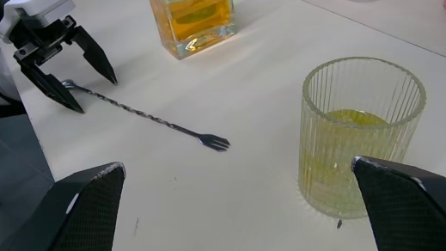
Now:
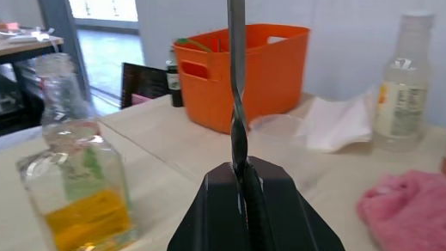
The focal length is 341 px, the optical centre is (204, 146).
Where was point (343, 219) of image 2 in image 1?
[429, 11]
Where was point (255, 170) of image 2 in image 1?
on the gripper
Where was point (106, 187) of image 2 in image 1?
out of view
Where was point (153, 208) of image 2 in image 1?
[245, 13]
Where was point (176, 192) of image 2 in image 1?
[264, 1]
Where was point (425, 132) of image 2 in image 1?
out of view
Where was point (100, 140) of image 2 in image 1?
out of view
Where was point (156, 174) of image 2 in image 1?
out of view
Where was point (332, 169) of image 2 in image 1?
out of view
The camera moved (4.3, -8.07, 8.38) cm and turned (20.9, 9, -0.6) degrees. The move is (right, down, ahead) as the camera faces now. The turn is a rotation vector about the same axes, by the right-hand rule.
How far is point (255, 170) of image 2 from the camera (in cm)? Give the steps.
Same point in image 1: it moves with the camera, so can't triangulate
Depth ≈ 8.2 cm
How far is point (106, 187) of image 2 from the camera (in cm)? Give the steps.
Same point in image 1: out of view, so can't triangulate
Depth ≈ 32.9 cm
